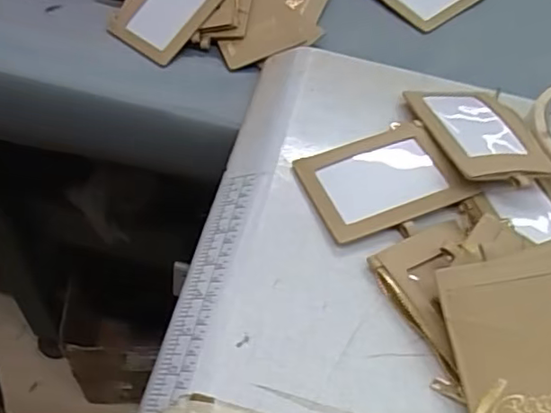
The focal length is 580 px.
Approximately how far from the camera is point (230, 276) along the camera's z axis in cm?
37.0

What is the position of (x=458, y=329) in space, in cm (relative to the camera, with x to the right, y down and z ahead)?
(10.3, 6.9, 33.5)

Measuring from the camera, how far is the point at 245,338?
0.343 m

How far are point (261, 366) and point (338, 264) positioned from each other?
0.284ft

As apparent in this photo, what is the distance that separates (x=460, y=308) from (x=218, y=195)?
0.185 m

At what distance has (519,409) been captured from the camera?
32.1 cm

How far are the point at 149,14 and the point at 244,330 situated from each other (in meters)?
0.322

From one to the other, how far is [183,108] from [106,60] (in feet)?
0.276

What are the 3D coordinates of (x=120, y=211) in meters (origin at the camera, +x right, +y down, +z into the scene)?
(-0.202, 0.006, 0.743)

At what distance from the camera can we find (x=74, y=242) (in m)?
0.815

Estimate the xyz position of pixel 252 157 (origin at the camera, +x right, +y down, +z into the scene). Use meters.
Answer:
(-0.019, -0.037, 0.435)

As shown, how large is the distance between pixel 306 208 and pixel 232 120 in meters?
0.134

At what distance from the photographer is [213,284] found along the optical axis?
0.370 metres

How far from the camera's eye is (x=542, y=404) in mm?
321

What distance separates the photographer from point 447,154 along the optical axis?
0.412 metres

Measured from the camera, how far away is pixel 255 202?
15.87 inches

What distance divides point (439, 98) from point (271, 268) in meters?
0.208

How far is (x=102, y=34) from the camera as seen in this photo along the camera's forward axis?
52.5 centimetres
